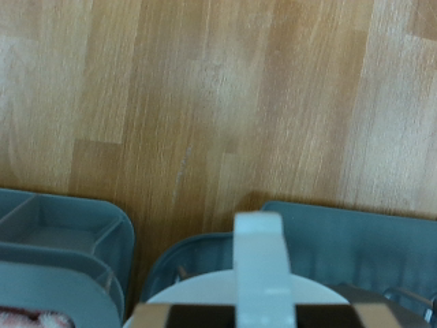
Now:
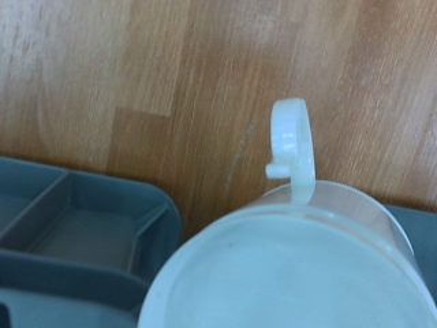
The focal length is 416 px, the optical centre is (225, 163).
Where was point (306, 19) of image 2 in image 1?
[225, 62]
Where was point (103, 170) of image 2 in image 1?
[65, 193]
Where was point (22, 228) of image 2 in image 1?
[2, 229]
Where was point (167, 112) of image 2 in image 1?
[118, 140]
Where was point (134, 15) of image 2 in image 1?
[88, 64]
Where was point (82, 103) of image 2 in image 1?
[46, 136]
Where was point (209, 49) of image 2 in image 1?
[150, 88]
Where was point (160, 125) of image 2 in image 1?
[113, 151]
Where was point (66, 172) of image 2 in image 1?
[33, 195]
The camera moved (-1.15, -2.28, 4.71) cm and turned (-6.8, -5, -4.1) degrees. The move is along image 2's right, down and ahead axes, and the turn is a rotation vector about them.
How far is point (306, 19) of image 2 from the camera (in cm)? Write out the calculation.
Match in image 1: (225, 62)
Lens distortion: small
With the camera's turn undone = (225, 62) rotated by (6.8, 5, 4.1) degrees = (271, 9)
Disparity in x = 271 - 306 = -35 px
Pixels from centre = 271 - 225 = 46 px
Depth = (focal length · move right - pixels from centre · move ahead) / disparity = (416 · (-1.15) - 46 · 4.71) / (-35) = (-478.4 - 216.66) / (-35) = -695.06 / (-35) = 19.9 cm
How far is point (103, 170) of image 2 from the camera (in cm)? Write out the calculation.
Match in image 1: (65, 193)
Lens distortion: small
With the camera's turn undone = (65, 193) rotated by (6.8, 5, 4.1) degrees = (105, 134)
Disparity in y = 134 - 170 = -36 px
Pixels from centre = 134 - 163 = -29 px
Depth = (focal length · move down - pixels from centre · move ahead) / disparity = (416 · (-2.28) - (-29) · 4.71) / (-36) = (-948.48 - (-136.59)) / (-36) = -811.89 / (-36) = 22.6 cm
